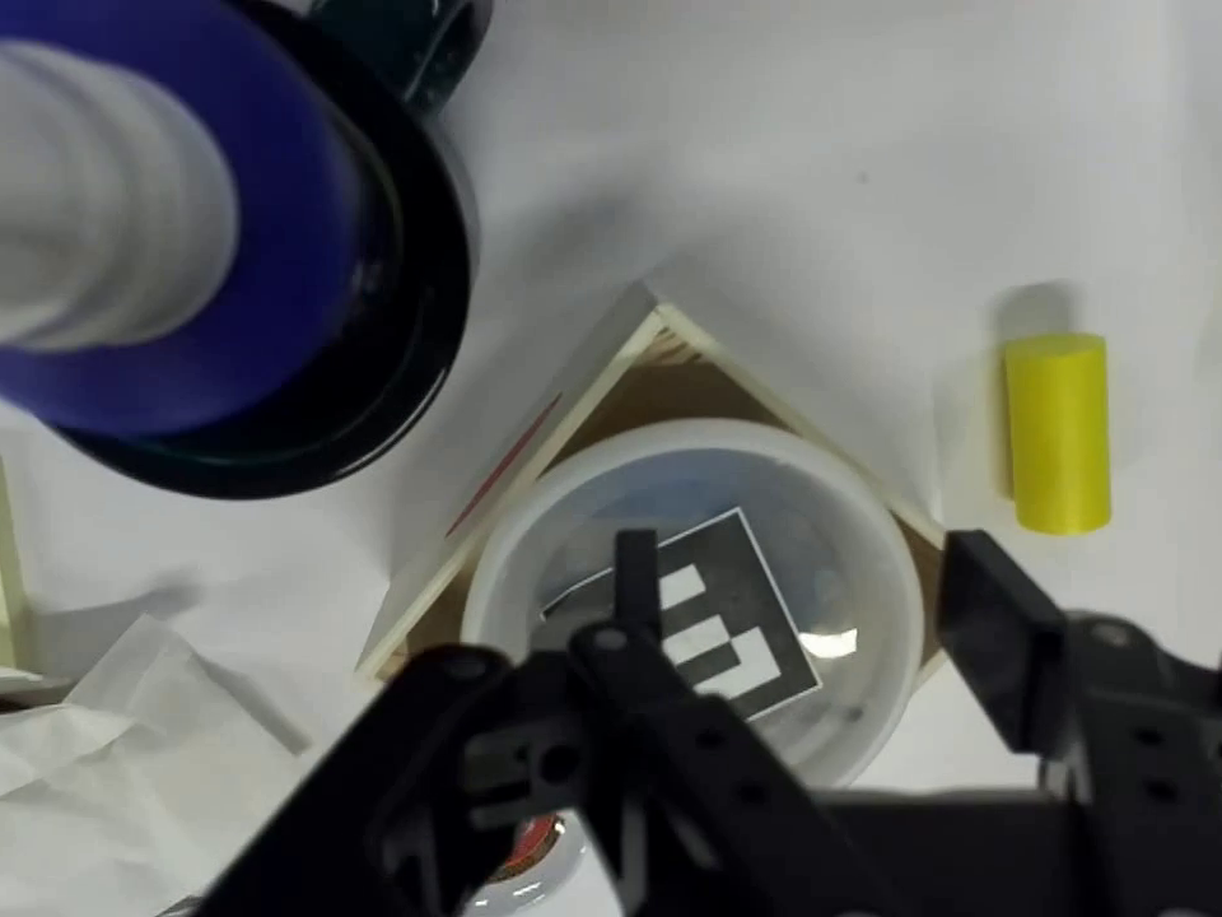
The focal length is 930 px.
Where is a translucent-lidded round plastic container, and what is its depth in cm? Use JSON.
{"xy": [675, 473], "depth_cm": 23.8}
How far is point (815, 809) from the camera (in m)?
0.085
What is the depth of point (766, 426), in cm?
23.2
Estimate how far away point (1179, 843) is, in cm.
7.9
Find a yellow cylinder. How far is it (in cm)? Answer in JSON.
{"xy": [1054, 361], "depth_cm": 28.9}
